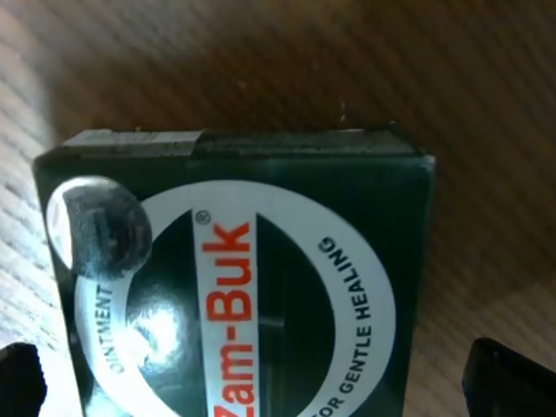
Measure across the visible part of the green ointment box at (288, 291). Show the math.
Real size ≈ 6.0 cm
Edges: (59, 291), (418, 291)
Size in the image = 418 − 59 = 359 px
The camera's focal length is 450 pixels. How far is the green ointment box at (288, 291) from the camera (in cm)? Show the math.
Distance = focal length × real size / size in the image = 450 × 6.0 / 359 = 7.5 cm
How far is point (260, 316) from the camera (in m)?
0.074
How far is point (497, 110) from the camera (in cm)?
8.7
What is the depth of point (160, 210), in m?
0.068
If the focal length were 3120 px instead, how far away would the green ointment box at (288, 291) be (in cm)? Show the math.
Distance = focal length × real size / size in the image = 3120 × 6.0 / 359 = 52.1 cm
